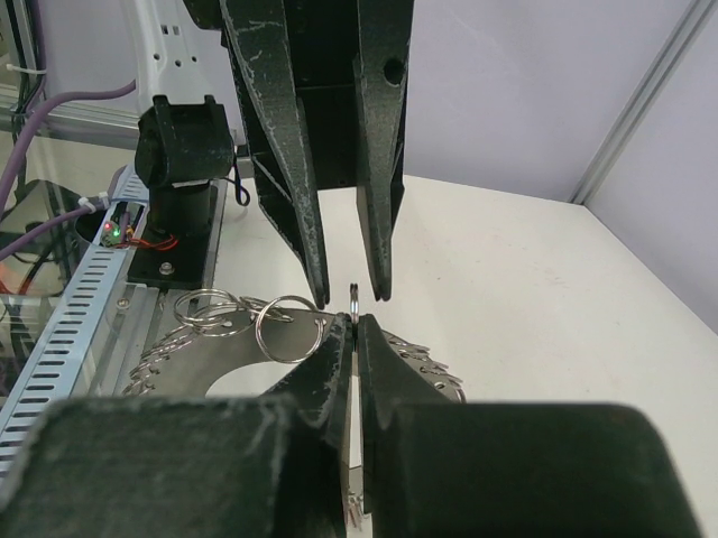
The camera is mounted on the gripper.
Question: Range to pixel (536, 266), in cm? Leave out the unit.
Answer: 64.7

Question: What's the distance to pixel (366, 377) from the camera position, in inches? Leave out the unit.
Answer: 3.6

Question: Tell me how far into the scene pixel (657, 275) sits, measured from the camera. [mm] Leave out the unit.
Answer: 748

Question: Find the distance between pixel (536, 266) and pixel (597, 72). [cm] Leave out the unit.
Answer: 40.6

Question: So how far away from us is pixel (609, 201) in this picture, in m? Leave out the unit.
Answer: 0.865

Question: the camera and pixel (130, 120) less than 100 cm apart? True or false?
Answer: True

